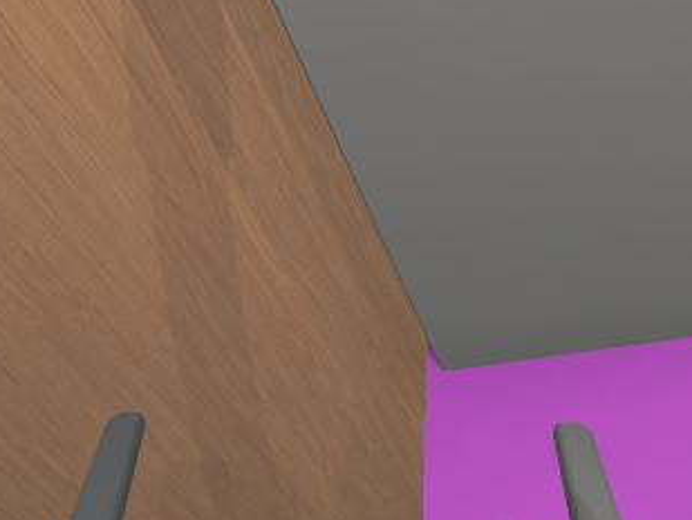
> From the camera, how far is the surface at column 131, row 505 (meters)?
approx. 2.119 m
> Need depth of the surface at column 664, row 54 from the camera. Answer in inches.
approx. 15.3 in
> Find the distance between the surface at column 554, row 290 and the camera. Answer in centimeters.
approx. 51.0 cm
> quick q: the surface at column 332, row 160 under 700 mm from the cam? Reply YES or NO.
NO
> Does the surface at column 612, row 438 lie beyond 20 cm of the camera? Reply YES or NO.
YES
